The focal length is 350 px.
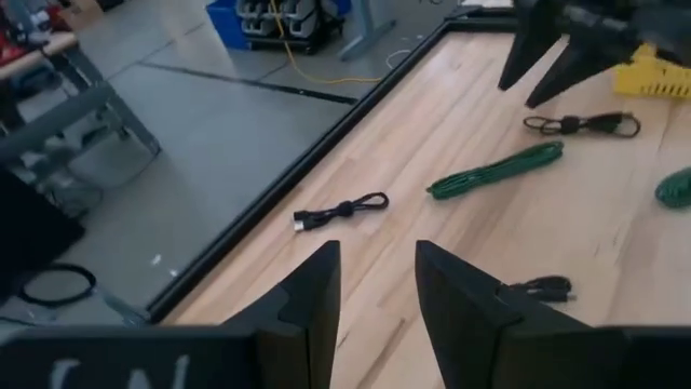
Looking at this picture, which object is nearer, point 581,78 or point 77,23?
point 581,78

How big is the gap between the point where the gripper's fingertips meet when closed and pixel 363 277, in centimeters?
27.8

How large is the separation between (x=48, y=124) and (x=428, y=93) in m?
2.422

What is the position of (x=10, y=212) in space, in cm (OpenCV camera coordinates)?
(-172.9, 7.5, 177.1)

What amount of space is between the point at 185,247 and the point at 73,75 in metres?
1.471

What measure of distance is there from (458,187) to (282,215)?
233mm

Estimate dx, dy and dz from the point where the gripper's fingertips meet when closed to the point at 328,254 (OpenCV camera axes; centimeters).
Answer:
(-1.5, -0.4, -1.6)

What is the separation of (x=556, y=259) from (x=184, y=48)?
472.2 cm

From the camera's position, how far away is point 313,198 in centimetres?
48.7

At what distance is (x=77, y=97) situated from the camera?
213.1 centimetres

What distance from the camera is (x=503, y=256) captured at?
0.354m

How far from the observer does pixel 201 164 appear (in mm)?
2256

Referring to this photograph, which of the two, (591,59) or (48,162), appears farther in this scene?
(48,162)

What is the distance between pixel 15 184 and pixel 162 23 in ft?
12.772

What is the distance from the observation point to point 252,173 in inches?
81.01

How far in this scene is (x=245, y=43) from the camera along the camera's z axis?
359.7 cm

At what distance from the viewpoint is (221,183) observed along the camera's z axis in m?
2.058

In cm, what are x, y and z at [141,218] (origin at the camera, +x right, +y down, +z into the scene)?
(-119.3, 12.2, 200.7)

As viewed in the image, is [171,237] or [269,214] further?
[171,237]

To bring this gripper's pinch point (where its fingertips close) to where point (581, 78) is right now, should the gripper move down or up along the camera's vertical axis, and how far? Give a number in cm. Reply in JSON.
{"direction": "up", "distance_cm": 12.3}

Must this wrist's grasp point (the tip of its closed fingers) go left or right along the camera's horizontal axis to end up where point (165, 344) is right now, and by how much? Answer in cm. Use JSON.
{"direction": "left", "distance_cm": 2.8}

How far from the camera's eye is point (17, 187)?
1.786m

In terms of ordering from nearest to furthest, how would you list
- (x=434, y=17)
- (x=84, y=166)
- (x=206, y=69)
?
1. (x=84, y=166)
2. (x=434, y=17)
3. (x=206, y=69)

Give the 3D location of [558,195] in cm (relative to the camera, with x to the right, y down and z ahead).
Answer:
(23.6, -0.3, 39.0)

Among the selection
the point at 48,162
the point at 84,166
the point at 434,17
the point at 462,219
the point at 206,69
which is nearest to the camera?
the point at 462,219

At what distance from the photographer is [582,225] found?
0.356m

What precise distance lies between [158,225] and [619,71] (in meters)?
2.060
